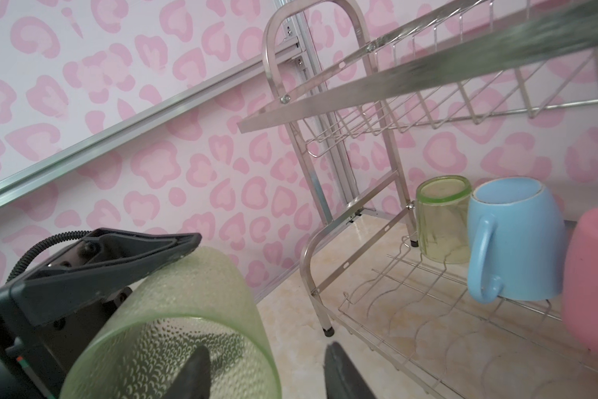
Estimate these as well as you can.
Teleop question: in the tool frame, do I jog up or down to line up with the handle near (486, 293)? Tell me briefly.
Go down.
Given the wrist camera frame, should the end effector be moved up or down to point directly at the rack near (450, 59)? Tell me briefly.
Up.
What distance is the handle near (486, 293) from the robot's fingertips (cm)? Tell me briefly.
About 30.4 centimetres.
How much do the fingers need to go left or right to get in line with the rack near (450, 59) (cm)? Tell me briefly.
7.0 centimetres to the right or so.
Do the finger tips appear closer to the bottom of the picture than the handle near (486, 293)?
Yes.
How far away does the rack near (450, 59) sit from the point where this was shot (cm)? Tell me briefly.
Its depth is about 9.7 centimetres.
